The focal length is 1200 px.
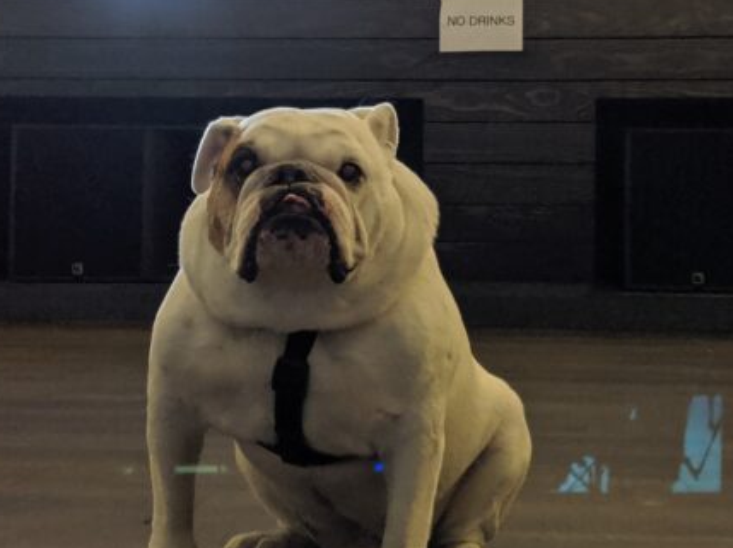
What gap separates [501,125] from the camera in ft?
9.62

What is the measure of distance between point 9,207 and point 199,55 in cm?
66

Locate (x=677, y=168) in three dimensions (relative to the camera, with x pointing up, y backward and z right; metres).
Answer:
(0.27, -3.00, 0.78)

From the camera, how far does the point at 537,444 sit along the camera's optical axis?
175cm

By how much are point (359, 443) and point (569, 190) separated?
2.02 metres

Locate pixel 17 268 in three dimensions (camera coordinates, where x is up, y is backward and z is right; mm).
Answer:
(17, -3152, -906)

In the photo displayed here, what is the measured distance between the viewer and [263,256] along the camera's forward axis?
93 centimetres

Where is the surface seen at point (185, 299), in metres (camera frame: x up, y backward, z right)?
(-0.02, -1.03, -0.15)

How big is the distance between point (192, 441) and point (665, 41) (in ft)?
7.07

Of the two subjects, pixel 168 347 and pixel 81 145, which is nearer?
pixel 168 347

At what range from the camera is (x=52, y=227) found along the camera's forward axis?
123 inches

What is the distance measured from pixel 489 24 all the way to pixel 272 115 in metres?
2.03

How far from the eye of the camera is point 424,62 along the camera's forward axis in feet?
9.63

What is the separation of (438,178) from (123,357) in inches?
35.6

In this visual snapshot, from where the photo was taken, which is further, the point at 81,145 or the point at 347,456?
the point at 81,145

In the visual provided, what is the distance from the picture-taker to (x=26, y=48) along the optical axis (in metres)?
3.02

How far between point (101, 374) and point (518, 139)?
1189 mm

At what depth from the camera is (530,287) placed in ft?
9.75

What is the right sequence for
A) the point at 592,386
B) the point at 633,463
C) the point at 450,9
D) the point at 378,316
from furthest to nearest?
the point at 450,9 → the point at 592,386 → the point at 633,463 → the point at 378,316

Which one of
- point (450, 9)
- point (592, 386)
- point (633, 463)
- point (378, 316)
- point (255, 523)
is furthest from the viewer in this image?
point (450, 9)

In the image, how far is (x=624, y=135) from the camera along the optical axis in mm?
3047

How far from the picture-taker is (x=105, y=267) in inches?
123

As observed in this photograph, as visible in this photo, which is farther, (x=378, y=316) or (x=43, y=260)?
(x=43, y=260)
